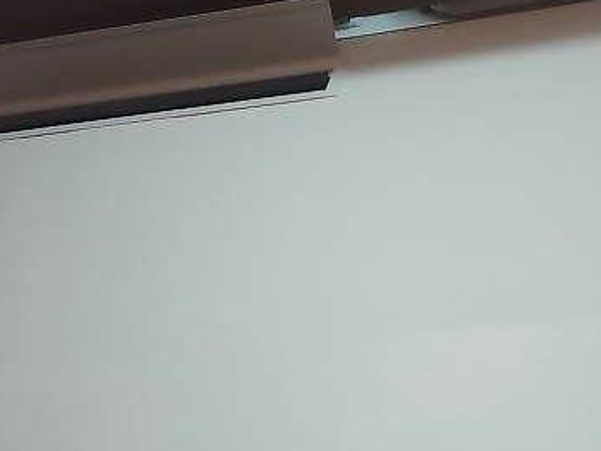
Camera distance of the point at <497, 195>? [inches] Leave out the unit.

17.5

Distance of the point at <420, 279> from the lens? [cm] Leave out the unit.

39.0

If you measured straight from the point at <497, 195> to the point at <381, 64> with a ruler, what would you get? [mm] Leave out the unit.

279

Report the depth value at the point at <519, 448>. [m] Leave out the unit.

0.279

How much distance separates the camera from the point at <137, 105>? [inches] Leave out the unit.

29.1

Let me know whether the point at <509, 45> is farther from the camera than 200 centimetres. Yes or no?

no

